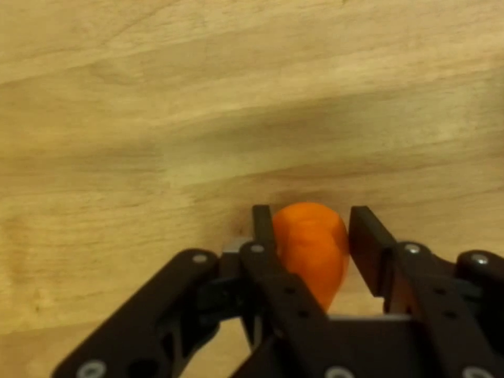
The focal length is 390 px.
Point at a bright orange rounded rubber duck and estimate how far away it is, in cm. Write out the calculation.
Location: (310, 230)
Edge pixels: (282, 209), (344, 276)
Span in the image = sqrt((344 - 282)^2 + (276 - 209)^2) = 91 px
Physical span: about 4.0 cm
Depth = focal length * physical span / span in the image = 390 * 4.0 / 91 = 17.1 cm
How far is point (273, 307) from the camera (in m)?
0.090
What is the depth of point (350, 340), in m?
0.089
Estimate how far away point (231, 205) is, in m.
0.222
